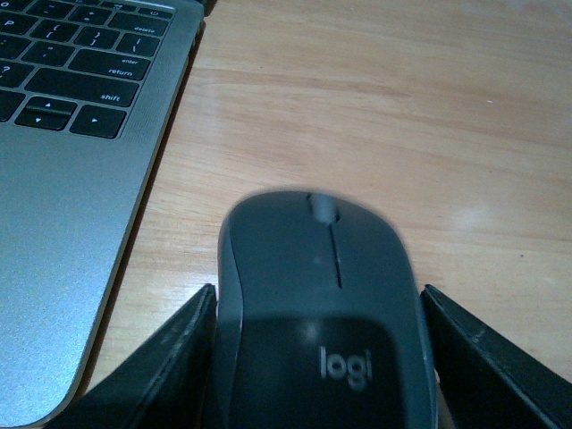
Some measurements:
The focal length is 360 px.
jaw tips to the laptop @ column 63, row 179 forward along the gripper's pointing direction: 32 mm
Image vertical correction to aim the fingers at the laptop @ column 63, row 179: Up
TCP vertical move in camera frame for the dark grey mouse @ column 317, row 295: Up
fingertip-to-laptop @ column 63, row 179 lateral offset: Left 82 mm
